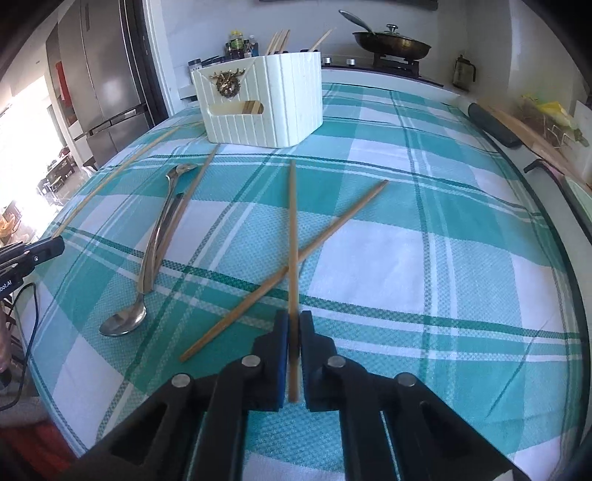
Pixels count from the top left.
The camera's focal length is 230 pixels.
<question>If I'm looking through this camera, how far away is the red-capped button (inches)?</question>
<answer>I can't spot any red-capped button.</answer>
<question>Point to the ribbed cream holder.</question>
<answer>(266, 100)</answer>
